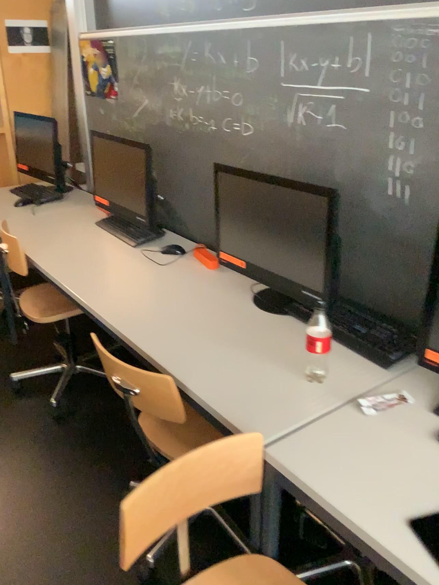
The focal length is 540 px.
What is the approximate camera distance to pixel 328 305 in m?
1.81

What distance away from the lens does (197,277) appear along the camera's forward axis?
2154mm

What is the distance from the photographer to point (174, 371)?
5.10 ft

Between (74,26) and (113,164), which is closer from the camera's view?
(113,164)

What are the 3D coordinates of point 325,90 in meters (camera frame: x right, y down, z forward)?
(0.34, -0.65, 1.74)

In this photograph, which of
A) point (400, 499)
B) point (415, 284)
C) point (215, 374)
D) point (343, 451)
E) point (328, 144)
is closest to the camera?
point (400, 499)

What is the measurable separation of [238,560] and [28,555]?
0.89 metres

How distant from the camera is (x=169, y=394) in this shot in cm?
154

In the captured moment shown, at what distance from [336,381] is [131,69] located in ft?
6.47

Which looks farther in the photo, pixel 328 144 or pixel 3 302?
pixel 3 302

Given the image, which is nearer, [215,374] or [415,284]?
[215,374]

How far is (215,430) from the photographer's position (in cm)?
162

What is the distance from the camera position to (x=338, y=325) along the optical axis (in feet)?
5.66

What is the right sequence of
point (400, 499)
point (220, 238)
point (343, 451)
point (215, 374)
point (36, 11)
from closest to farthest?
point (400, 499) < point (343, 451) < point (215, 374) < point (220, 238) < point (36, 11)

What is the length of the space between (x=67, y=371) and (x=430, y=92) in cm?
212

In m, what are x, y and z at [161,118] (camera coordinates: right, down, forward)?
(-0.28, -0.83, 2.58)

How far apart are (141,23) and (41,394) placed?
191 centimetres

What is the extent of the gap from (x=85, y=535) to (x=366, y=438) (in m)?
1.15

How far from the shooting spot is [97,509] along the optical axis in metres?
2.01

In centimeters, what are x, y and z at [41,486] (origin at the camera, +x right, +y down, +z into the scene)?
(-69, 75, 212)

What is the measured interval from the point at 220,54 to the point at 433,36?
3.09 feet

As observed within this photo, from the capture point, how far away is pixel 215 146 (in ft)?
7.54

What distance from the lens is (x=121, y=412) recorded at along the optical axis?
99.7 inches
